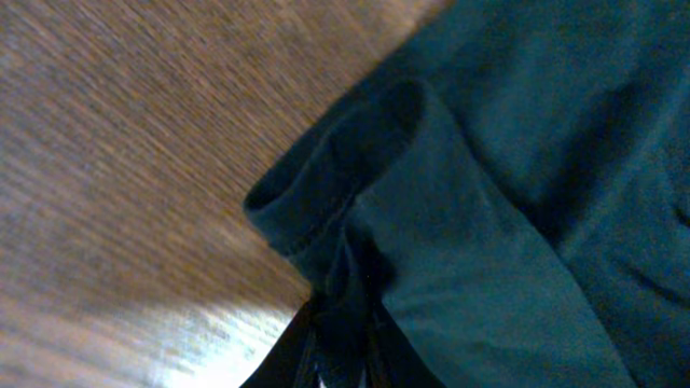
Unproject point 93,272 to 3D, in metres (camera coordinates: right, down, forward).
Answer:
(-0.057, 0.018, 0.079)

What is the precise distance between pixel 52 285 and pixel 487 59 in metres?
0.126

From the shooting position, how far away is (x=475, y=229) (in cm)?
10.8

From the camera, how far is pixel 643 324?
0.503ft

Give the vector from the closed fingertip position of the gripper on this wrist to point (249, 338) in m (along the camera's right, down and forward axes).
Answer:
(-0.026, 0.006, 0.002)

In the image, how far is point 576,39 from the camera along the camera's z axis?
11.4cm

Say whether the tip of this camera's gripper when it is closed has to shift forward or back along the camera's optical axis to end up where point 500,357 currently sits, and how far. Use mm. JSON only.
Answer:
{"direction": "forward", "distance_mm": 30}

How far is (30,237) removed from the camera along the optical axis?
0.073 metres

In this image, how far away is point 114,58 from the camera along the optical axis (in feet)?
0.239

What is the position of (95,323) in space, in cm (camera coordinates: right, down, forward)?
(-5.8, 3.0, 8.1)

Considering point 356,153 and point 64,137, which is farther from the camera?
point 356,153

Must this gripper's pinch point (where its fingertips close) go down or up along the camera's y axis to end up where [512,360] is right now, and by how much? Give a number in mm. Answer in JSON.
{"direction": "down", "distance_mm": 28}

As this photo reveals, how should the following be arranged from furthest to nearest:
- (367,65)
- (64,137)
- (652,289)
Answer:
(652,289) → (367,65) → (64,137)

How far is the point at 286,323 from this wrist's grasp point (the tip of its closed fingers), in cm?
1.7

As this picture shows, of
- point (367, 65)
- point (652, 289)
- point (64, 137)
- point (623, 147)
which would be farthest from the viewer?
point (652, 289)

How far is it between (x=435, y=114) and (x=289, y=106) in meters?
0.041

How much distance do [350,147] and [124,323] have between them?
71 millimetres

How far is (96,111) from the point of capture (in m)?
0.073

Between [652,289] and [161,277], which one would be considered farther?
[652,289]

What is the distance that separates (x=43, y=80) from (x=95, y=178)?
0.021m

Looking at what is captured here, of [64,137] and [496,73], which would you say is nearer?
[64,137]

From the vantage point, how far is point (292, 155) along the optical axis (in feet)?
0.298

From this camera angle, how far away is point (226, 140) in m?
0.085

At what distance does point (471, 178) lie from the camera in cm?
10.7

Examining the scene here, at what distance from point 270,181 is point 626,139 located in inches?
4.84

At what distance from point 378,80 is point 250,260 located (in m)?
0.060

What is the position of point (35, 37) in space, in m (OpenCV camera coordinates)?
(-0.060, -0.031, 0.067)
